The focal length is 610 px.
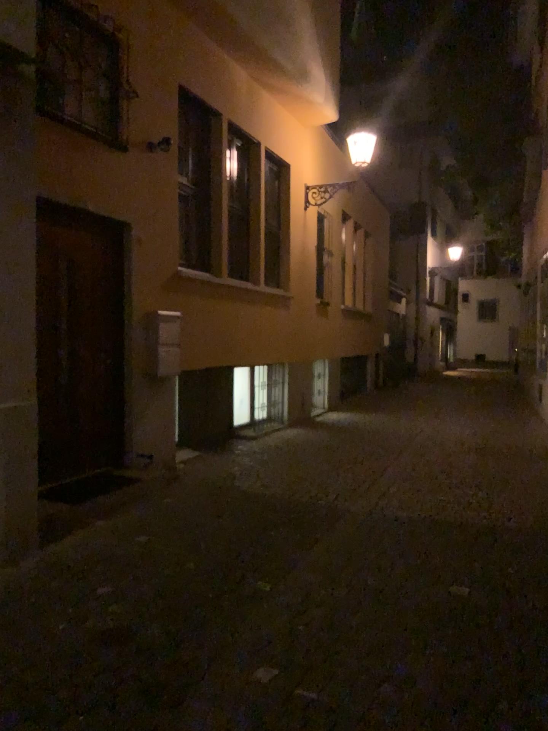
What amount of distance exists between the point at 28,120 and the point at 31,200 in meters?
0.48

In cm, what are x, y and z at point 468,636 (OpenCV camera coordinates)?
(98, 140, 308)

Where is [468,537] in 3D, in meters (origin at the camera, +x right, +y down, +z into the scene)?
(1.45, 1.33, 4.55)

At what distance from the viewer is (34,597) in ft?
11.0

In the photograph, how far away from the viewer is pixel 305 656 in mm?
2904

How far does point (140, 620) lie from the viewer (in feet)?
10.5

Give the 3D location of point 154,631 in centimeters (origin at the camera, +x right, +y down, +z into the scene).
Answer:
(-60, 138, 309)

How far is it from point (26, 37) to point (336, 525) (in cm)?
404

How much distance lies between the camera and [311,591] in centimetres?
363

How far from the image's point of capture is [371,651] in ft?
9.67

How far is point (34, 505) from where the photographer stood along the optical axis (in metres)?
3.98

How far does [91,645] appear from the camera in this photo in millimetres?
2928

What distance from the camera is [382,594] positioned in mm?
3582

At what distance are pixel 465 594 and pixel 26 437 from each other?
2848 mm

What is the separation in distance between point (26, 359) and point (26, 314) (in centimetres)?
29

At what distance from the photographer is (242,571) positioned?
3.89 m
